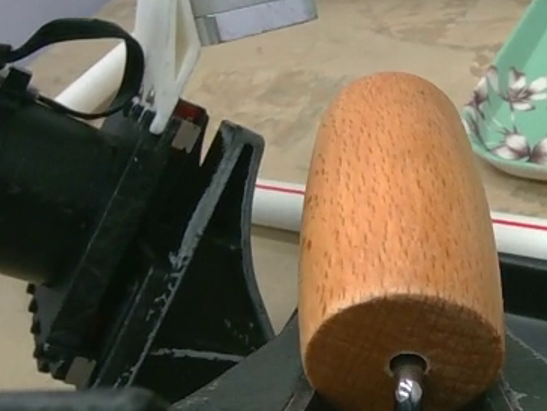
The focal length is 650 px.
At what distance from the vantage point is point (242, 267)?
0.228 metres

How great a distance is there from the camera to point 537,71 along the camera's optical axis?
14.70 inches

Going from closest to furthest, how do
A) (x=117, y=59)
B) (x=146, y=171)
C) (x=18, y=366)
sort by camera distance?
1. (x=146, y=171)
2. (x=18, y=366)
3. (x=117, y=59)

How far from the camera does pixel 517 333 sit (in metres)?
0.260

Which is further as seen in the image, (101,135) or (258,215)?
(258,215)

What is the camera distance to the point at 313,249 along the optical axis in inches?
3.73

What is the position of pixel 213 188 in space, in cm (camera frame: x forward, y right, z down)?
(21.6, -1.8, -0.6)

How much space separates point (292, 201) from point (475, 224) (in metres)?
0.249

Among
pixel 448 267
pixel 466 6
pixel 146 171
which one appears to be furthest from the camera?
pixel 466 6

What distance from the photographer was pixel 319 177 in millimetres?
106

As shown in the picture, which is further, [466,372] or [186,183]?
[186,183]

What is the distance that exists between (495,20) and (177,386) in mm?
338

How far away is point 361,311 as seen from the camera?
0.082 metres

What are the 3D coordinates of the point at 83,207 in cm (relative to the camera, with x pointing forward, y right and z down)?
(21.9, -5.8, 0.1)

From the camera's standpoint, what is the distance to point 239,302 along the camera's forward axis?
235mm

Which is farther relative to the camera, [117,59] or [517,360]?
[117,59]

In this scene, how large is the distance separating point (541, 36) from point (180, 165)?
283mm

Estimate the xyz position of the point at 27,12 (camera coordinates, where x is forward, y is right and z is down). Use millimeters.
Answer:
(775, -262, -211)

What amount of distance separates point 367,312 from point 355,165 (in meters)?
0.028

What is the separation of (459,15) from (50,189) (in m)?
0.344

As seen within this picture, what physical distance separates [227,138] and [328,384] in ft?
0.444

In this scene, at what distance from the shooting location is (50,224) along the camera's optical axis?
21.7 centimetres

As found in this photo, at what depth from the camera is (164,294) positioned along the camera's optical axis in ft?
0.719
